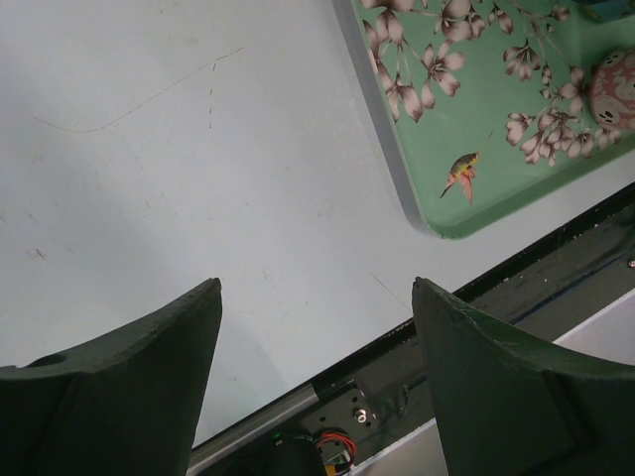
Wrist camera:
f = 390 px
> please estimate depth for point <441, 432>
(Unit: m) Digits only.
0.115
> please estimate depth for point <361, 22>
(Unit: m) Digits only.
0.324
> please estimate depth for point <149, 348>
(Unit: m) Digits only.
0.087
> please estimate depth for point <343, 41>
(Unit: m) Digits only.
0.333
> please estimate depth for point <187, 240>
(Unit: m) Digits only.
0.340
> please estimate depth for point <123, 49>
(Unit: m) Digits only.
0.291
